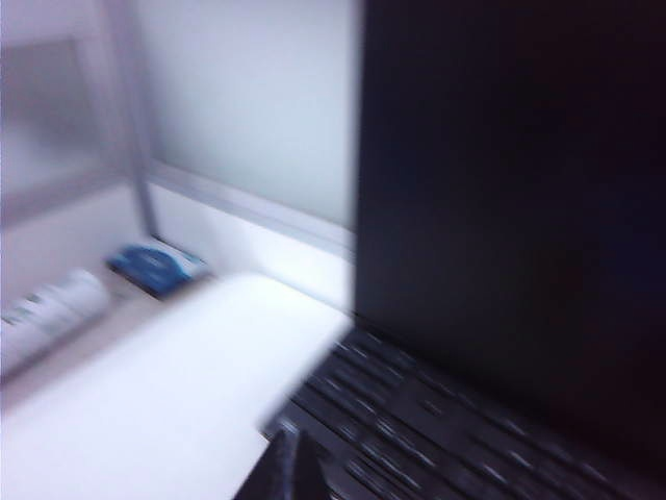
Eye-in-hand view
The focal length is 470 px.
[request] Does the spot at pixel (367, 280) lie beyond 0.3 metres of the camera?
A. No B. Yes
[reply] B
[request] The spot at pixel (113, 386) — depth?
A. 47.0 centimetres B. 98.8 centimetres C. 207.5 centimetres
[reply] A
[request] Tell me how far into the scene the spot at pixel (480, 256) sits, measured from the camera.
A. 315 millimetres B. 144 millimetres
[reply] A
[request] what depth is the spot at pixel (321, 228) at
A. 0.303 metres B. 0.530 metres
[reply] B
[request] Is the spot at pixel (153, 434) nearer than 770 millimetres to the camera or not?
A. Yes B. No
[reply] A
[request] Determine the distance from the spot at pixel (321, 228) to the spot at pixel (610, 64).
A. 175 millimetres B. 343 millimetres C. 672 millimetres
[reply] B
